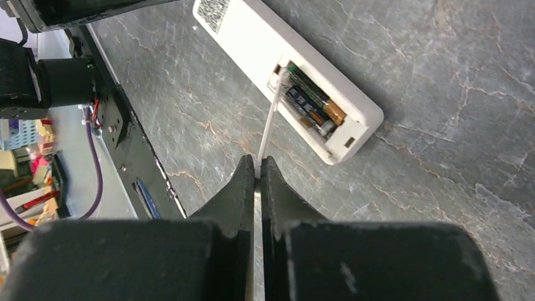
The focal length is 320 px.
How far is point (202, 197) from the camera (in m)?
0.301
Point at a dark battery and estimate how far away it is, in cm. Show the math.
Position in the image: (297, 98)
Opposite edges: (288, 89), (330, 131)
Apparent size = sqrt((330 - 288)^2 + (131 - 89)^2) = 59 px
Actual size: about 3.3 cm
Distance = focal length * actual size / apparent size = 320 * 3.3 / 59 = 17.9 cm
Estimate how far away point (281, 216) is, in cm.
7.9
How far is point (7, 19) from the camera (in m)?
0.609
